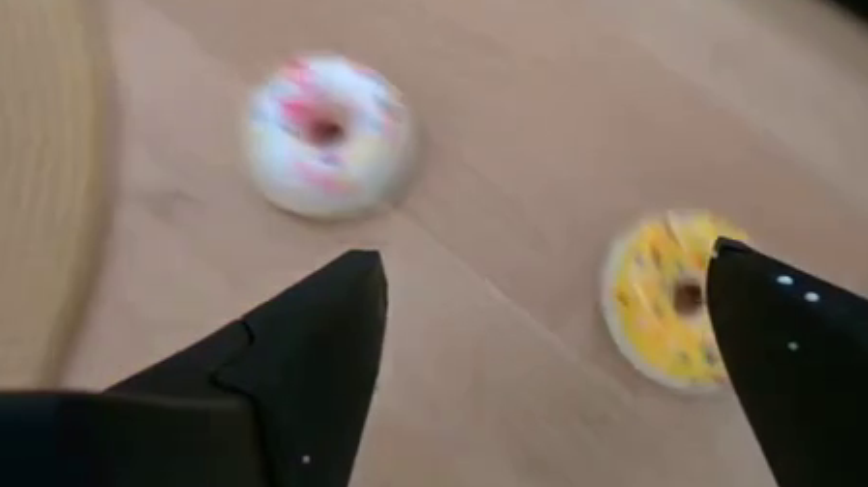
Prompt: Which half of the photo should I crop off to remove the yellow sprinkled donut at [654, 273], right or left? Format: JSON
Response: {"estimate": "right"}

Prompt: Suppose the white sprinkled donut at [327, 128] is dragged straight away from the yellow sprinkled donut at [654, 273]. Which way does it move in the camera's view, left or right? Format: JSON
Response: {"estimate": "left"}

